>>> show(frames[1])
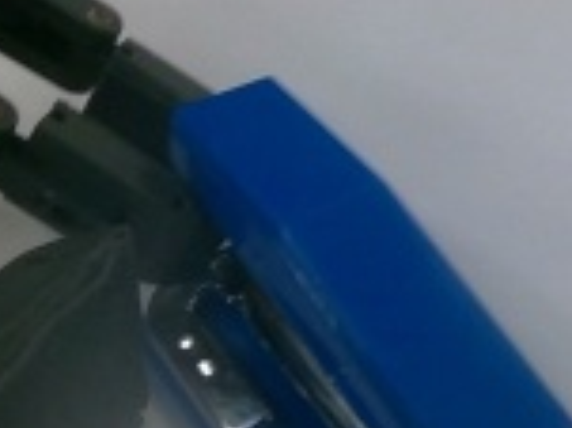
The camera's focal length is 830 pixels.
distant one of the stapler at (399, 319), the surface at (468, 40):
The surface at (468, 40)
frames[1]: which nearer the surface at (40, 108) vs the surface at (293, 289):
The surface at (293, 289)
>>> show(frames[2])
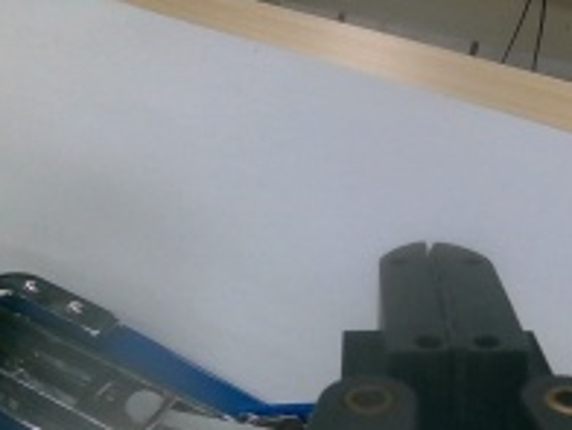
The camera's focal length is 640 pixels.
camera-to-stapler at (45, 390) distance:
16.3 cm
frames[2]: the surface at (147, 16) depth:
40.4 cm
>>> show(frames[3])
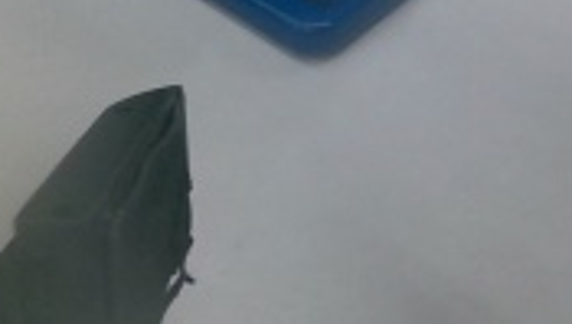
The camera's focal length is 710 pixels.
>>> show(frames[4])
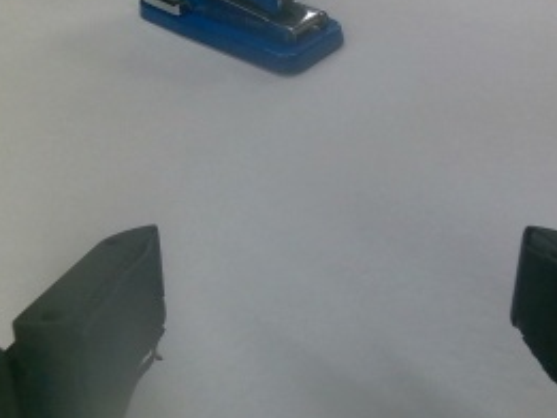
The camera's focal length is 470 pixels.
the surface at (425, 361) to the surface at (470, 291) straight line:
3.0 cm
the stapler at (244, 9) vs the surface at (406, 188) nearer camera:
The surface at (406, 188)
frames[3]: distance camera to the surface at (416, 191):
16.8 cm
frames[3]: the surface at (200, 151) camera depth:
18.3 cm
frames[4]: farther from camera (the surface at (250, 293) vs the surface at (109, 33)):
The surface at (109, 33)
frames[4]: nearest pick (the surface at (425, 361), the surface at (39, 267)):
The surface at (425, 361)
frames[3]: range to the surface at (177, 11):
21.5 cm
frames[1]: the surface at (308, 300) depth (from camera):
13.6 cm
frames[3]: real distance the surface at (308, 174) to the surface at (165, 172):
9.1 cm
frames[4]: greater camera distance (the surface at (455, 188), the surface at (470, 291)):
The surface at (455, 188)
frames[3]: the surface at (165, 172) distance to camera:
8.7 cm
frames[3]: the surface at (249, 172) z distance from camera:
17.8 cm
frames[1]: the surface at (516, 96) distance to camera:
25.6 cm
